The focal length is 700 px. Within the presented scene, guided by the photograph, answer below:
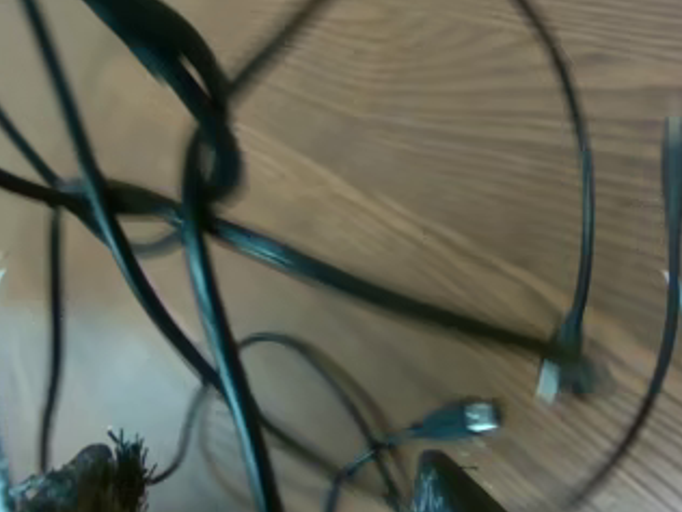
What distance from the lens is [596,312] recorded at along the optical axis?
0.334m

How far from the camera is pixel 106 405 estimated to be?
60.3 cm

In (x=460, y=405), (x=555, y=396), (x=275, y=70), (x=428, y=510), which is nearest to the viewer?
(x=428, y=510)

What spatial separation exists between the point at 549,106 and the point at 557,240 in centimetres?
7.8

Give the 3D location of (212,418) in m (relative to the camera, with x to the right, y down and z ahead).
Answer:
(-0.092, 0.115, 0.500)

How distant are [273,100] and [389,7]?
0.405 ft

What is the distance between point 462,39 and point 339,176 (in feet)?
0.390

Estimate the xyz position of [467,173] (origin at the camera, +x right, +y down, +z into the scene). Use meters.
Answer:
(0.072, -0.048, 0.409)

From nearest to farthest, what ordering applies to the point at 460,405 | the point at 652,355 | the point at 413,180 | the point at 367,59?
1. the point at 652,355
2. the point at 460,405
3. the point at 413,180
4. the point at 367,59

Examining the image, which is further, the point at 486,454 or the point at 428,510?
the point at 486,454

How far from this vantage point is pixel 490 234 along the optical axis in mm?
386

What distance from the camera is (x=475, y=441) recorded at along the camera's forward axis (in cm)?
35.6

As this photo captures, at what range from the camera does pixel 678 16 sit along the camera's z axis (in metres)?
0.351

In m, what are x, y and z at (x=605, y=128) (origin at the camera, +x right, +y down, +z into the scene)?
(0.131, -0.064, 0.359)

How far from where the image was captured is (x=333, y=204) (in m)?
0.480

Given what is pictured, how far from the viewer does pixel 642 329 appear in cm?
31.9

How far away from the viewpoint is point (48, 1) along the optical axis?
0.802m

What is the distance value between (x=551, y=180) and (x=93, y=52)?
2.235ft

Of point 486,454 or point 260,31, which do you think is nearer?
point 486,454

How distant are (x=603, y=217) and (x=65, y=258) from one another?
598 mm

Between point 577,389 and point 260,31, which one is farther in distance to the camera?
point 260,31

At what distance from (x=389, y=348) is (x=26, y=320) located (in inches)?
21.00

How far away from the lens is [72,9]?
0.821 meters
